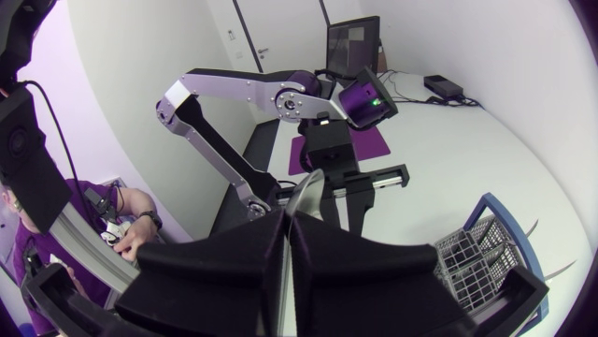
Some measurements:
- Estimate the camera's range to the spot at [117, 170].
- 102.6 cm
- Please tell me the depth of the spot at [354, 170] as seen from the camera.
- 21.7 cm
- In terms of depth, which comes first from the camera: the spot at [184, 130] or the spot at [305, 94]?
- the spot at [305, 94]
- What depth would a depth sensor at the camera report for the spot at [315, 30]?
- 226.7 cm
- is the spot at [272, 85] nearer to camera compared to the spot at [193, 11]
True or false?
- true
